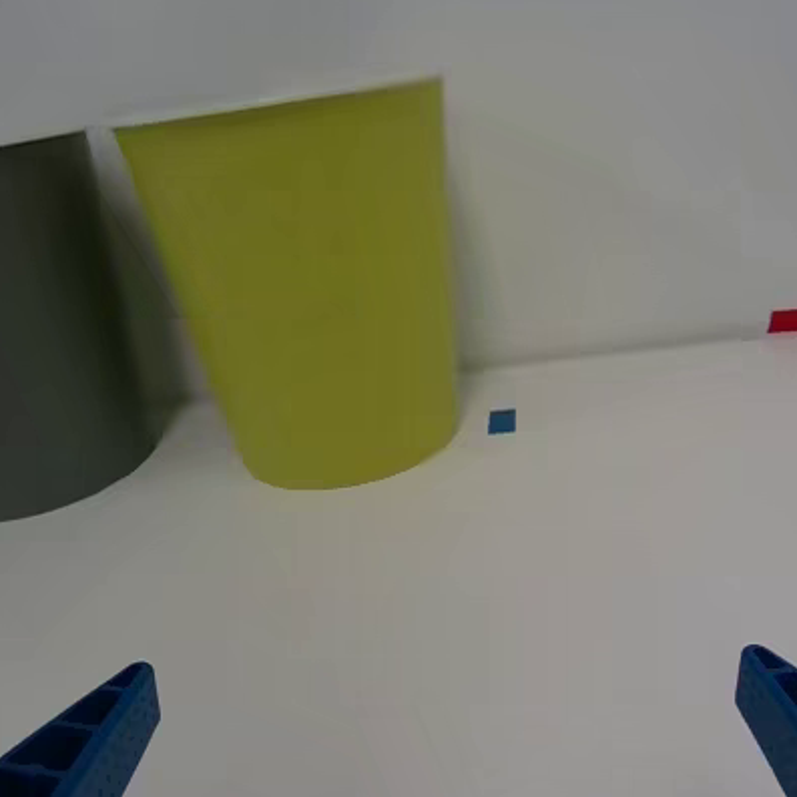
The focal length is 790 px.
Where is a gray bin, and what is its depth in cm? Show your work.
Position in the image: (55, 392)
Edge pixels: (62, 137), (62, 504)
Span in the image = 504 - 137 = 367 px
True span ~ 23.5 cm
Distance = focal length * true span / span in the image = 790 * 23.5 / 367 = 50.6 cm
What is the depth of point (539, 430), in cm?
54.1
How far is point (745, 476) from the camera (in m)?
0.449
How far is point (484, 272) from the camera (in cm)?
62.2
